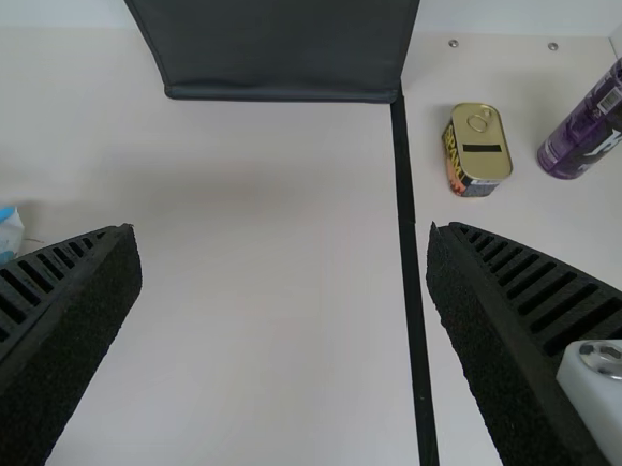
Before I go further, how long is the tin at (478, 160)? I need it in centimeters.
11.0 centimetres.
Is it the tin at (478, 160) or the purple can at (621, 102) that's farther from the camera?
The tin.
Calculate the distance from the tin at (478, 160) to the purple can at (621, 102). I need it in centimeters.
13.5 centimetres.
